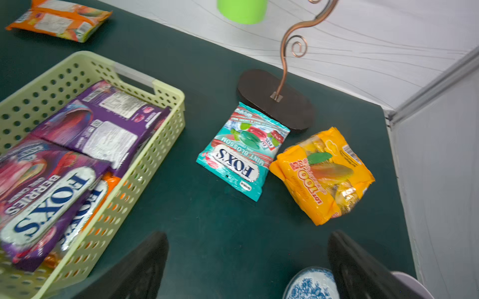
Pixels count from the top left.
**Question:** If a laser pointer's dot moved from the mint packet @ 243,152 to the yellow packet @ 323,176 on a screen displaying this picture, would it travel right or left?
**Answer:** right

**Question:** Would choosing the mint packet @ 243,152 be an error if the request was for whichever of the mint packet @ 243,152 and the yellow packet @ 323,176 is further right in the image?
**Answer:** yes

